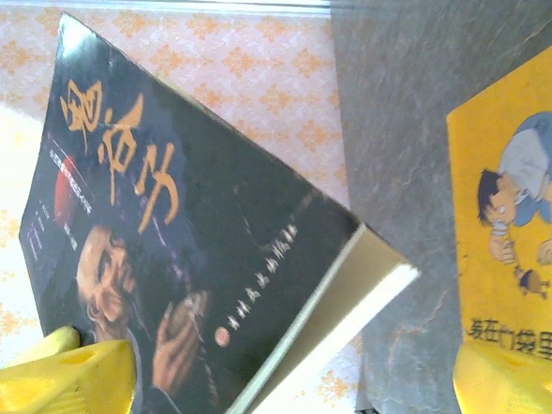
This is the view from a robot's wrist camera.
What's the planar correction from the current tool axis to the book located at (171, 238)? Give it in centimetres. Leave out the unit. Count right and down as positive.
[-4.4, -1.1]
Is the book located at (171, 238) still farther away than 3.1 centimetres along the line the tool tip is pointing? (Y/N)
Y
